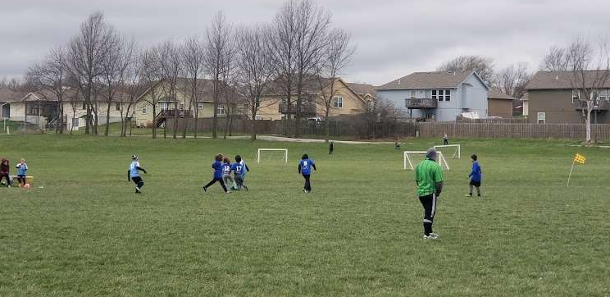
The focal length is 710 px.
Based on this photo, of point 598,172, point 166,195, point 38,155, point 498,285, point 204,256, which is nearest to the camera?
point 498,285

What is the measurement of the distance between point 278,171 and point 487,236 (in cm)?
2671

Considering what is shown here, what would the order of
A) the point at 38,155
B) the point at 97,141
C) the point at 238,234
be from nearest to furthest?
the point at 238,234
the point at 38,155
the point at 97,141

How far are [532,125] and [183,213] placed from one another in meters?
62.3

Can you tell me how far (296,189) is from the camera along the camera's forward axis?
2905 cm

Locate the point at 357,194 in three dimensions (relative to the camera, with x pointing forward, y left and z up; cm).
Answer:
(2581, -189, -168)

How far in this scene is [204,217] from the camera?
18933 millimetres

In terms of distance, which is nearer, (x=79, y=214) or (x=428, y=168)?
(x=428, y=168)

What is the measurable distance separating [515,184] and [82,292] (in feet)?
83.0

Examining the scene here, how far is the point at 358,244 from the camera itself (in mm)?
14760

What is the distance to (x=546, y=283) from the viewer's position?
1117 centimetres

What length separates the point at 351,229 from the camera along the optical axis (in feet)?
55.3

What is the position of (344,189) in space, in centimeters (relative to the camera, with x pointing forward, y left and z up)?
(2834, -158, -165)

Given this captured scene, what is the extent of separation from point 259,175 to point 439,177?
2450 centimetres

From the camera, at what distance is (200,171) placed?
139 ft

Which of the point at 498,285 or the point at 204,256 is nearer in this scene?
the point at 498,285

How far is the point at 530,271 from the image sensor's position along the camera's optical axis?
39.4 ft

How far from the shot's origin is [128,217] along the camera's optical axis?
1877 cm

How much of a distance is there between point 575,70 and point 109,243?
244ft

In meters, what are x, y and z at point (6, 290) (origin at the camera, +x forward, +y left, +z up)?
(10.68, 4.47, -2.12)

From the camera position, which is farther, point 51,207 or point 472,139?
point 472,139

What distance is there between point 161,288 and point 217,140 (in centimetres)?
6721

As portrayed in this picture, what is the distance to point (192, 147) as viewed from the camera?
71526 millimetres
